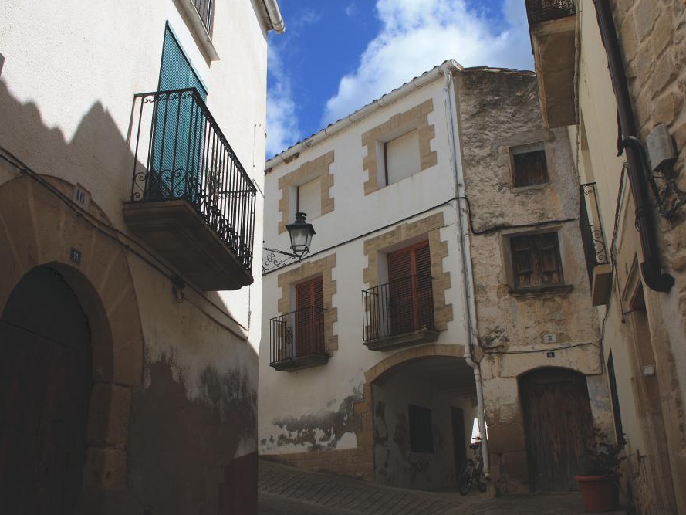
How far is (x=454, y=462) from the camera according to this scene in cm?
1541

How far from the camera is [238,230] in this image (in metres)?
6.87

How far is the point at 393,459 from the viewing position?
13.3 meters

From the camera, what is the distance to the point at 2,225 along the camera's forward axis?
12.3 feet

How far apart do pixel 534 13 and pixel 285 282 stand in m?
9.68

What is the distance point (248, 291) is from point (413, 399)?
7.38 metres

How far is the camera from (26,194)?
156 inches

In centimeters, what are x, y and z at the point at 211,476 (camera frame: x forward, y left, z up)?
(639, 122, -203)

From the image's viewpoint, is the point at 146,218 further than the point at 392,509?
No

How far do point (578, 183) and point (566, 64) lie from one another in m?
4.70

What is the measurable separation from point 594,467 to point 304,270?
8168 millimetres

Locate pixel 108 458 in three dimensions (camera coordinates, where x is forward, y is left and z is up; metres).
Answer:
(4.67, 1.58, -1.35)

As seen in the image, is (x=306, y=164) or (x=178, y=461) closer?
(x=178, y=461)

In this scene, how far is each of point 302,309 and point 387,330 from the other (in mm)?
2445

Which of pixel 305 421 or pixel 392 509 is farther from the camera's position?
pixel 305 421

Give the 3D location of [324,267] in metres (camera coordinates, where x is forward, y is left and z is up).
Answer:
(14.86, 0.40, -0.22)

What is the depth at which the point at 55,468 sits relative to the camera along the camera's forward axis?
4370mm

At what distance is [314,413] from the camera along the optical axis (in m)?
14.1

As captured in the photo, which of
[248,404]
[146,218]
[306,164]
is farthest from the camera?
[306,164]

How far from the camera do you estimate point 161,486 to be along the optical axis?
535cm

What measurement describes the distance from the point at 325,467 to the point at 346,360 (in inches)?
82.8

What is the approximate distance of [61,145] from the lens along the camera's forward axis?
174 inches

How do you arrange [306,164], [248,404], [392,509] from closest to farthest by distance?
1. [248,404]
2. [392,509]
3. [306,164]
